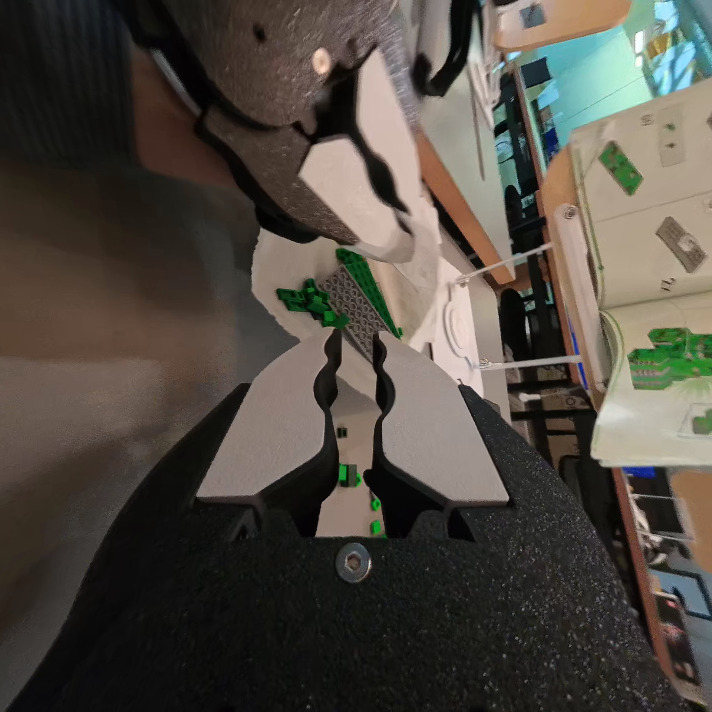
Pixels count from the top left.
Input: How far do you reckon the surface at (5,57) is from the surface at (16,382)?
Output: 10.4 centimetres.
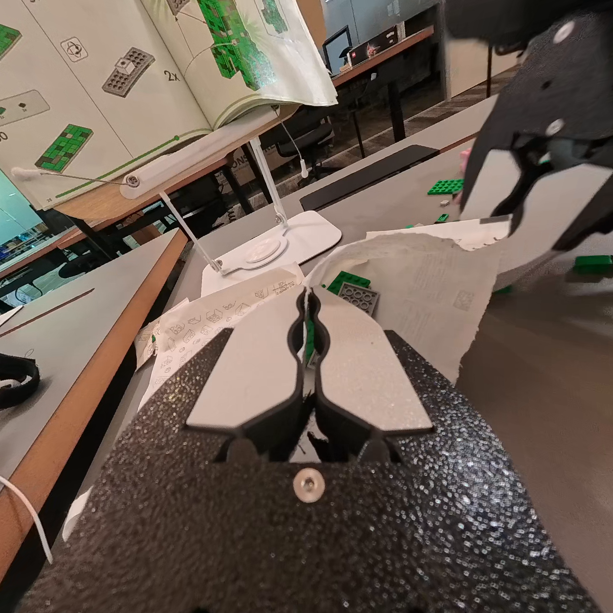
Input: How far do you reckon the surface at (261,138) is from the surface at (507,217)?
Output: 161.9 centimetres.
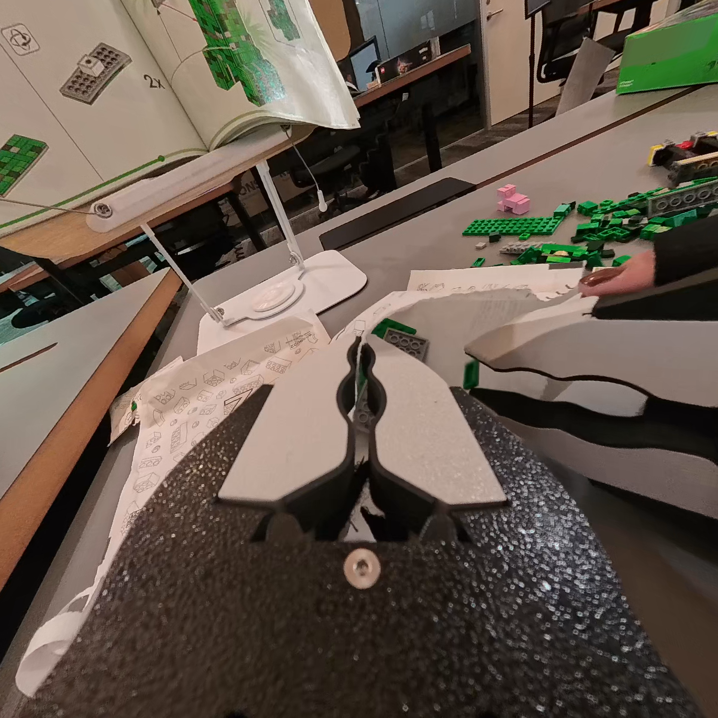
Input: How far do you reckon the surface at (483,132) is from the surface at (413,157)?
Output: 81.7 centimetres.
